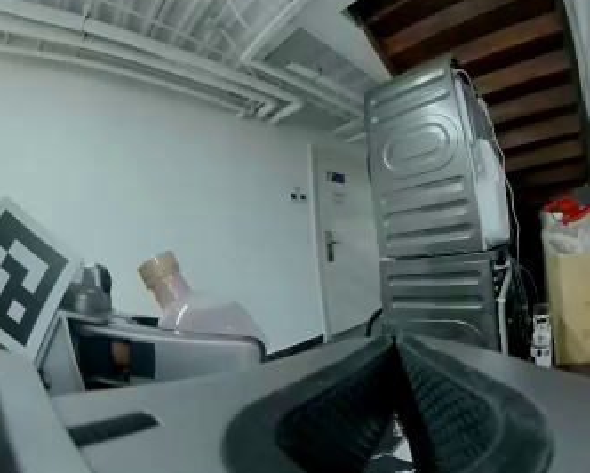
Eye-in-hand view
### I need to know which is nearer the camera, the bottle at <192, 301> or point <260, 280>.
In the depth comparison of the bottle at <192, 301> and point <260, 280>, the closer one is the bottle at <192, 301>.

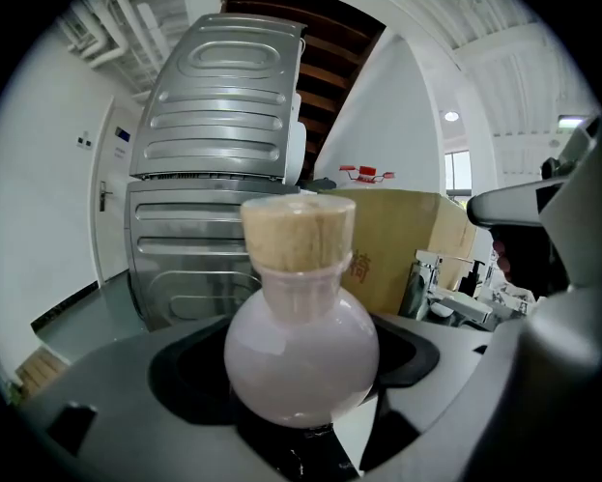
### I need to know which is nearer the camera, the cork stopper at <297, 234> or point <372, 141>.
In the depth comparison of the cork stopper at <297, 234> and point <372, 141>, the closer one is the cork stopper at <297, 234>.

